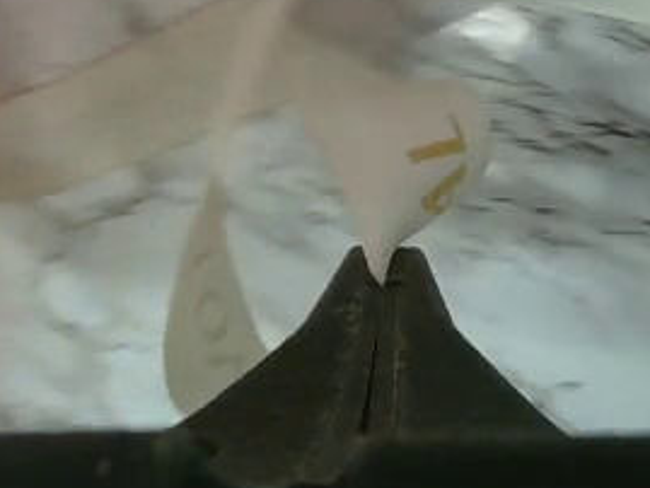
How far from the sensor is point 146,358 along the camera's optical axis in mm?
261

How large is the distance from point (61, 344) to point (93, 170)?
59 millimetres

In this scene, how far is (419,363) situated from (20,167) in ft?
0.577

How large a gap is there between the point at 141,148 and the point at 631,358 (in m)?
0.121

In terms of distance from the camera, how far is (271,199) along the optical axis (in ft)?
0.718

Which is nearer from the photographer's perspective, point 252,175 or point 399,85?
point 399,85

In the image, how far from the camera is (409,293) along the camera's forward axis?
0.120 metres

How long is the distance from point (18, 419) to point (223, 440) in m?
0.236

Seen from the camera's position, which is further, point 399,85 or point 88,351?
point 88,351

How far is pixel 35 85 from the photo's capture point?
232 mm

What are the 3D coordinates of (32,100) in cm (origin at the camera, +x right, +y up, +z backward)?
(-7.0, 3.5, -23.4)

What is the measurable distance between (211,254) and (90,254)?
38 mm

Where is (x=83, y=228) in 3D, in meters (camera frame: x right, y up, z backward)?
(-0.060, 0.005, -0.248)

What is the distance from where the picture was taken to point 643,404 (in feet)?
0.668

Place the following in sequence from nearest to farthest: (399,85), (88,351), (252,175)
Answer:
(399,85), (252,175), (88,351)

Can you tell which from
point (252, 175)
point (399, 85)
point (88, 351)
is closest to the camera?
point (399, 85)

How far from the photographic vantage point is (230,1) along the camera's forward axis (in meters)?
0.199

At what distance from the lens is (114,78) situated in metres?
0.221

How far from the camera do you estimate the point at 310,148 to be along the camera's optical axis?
208 mm

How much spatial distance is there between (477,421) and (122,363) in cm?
19.7

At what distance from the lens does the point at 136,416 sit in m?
0.274

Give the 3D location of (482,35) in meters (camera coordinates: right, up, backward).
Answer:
(0.030, 0.040, -0.179)
